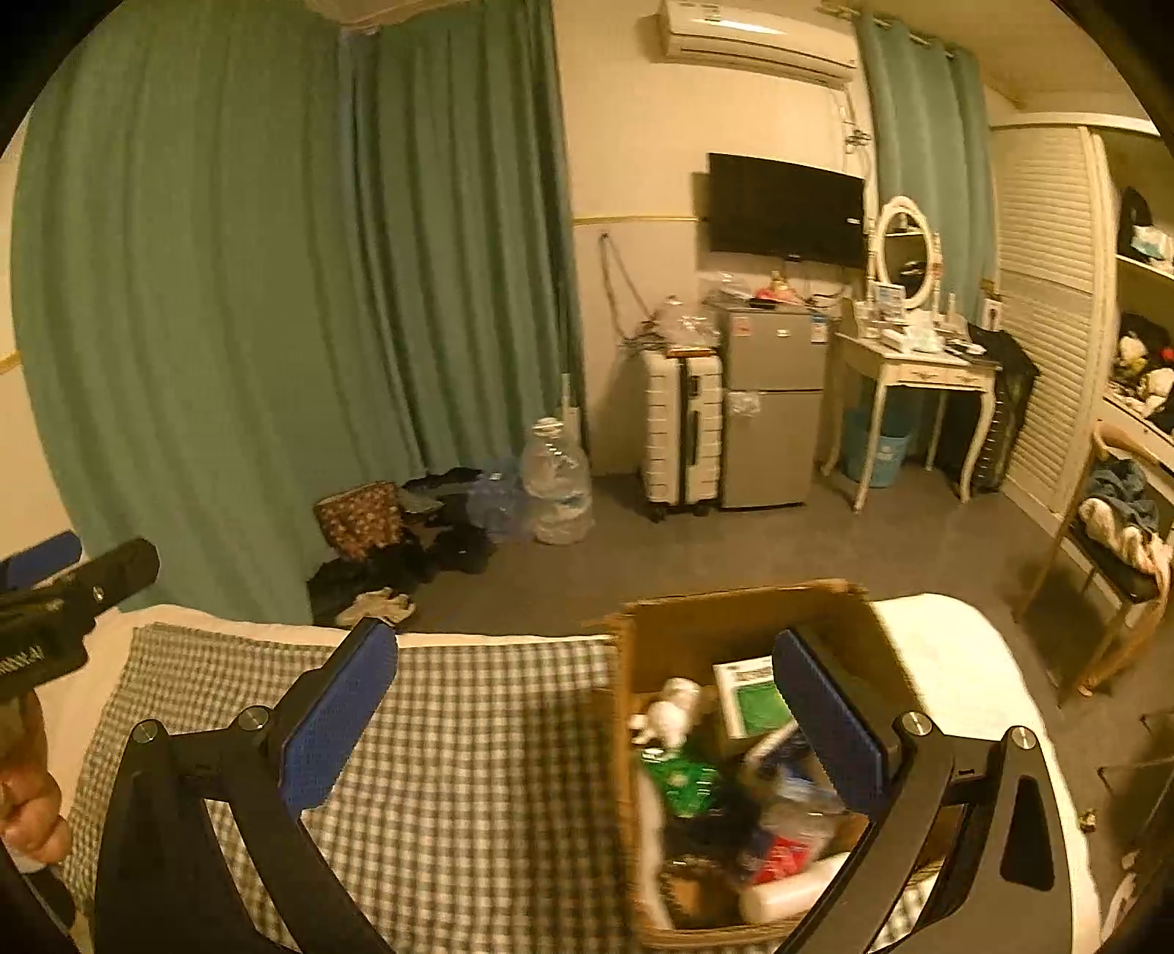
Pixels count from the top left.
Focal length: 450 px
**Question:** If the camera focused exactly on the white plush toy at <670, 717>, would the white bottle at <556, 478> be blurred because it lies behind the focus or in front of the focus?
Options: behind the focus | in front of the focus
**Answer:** behind the focus

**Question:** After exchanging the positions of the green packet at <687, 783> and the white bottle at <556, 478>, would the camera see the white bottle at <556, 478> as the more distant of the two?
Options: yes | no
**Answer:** no

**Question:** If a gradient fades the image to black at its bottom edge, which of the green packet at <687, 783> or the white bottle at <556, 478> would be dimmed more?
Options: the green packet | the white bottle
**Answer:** the green packet

